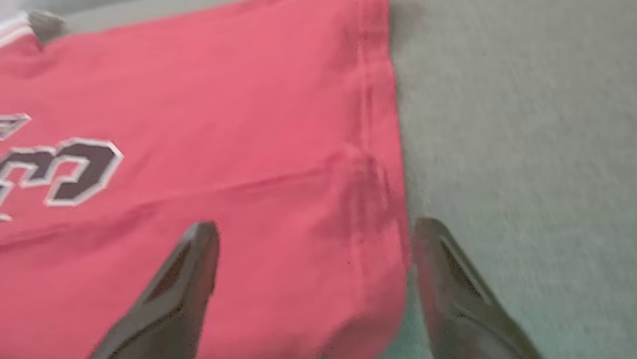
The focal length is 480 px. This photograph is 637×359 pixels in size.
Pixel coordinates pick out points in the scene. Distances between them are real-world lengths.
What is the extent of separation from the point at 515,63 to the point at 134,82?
0.211 meters

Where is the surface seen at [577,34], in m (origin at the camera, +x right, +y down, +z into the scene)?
(0.134, -0.075, 0.252)

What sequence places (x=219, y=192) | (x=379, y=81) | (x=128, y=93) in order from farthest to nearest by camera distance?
(x=128, y=93) → (x=379, y=81) → (x=219, y=192)

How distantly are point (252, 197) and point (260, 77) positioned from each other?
91 millimetres

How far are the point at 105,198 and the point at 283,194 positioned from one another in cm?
9.2

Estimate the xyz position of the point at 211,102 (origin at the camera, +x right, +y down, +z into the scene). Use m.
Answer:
(-0.056, -0.040, 0.253)

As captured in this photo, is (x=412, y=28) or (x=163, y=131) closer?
(x=163, y=131)

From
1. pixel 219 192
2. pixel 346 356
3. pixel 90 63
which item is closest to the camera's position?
pixel 346 356

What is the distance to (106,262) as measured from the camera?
0.617 ft

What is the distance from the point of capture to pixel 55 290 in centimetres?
18.5

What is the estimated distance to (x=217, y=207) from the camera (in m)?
0.191

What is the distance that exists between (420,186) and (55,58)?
0.892ft

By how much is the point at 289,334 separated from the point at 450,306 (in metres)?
0.077

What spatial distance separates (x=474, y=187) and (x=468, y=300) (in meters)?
0.118

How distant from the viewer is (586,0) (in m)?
0.276

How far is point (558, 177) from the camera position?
0.192m

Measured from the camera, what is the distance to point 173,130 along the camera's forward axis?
0.798 ft

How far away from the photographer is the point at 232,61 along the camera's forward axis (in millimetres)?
276

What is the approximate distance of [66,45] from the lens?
0.336 meters

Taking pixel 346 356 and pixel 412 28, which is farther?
pixel 412 28

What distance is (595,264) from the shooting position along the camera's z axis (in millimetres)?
166

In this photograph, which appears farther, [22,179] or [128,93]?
[128,93]

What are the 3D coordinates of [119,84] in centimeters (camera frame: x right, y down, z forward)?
(-11.9, -5.6, 28.6)
